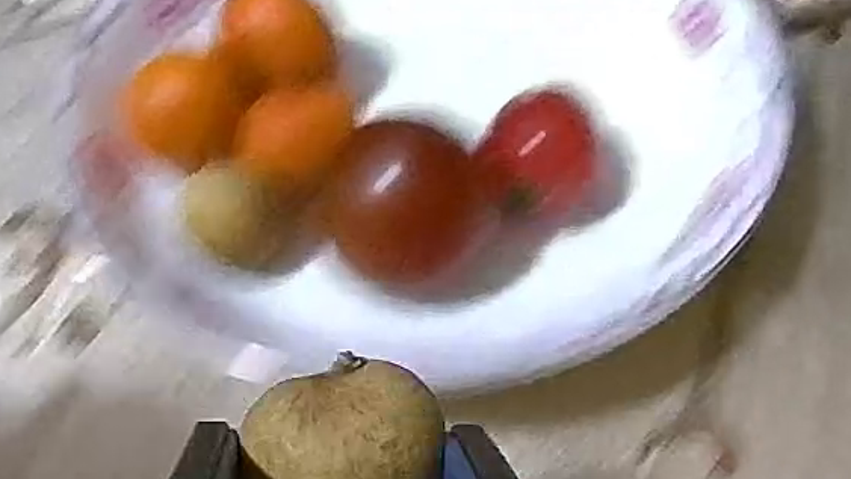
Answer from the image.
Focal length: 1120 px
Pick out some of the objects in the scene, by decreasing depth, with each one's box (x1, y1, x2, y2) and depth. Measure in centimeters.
small orange fruit: [119, 51, 243, 171], 26.8 cm
small orange fruit: [234, 82, 355, 195], 26.1 cm
dark red tomato: [473, 88, 600, 222], 25.0 cm
dark red tomato: [323, 119, 484, 287], 23.3 cm

